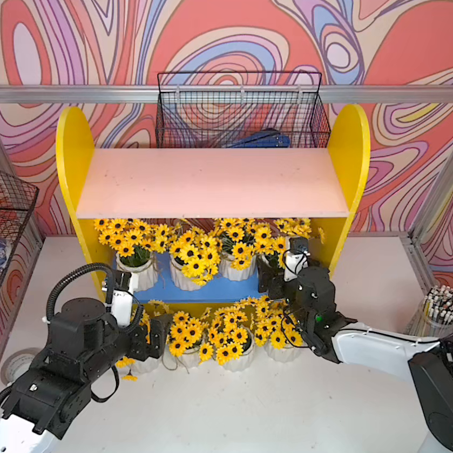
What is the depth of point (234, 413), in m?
0.89
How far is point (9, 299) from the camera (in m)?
1.10
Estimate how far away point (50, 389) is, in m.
0.49
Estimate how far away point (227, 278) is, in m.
0.93
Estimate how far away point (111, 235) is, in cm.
83.1
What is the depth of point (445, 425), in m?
0.49
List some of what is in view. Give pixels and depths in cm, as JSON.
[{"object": "blue object in back basket", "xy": [269, 139], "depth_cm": 90.3}, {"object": "yellow wooden shelf unit", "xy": [170, 225], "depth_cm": 90.4}]
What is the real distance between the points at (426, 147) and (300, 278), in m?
0.62
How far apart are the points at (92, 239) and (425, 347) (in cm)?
63.6
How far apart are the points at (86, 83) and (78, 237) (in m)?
0.41
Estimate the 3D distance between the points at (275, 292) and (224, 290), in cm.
14.1
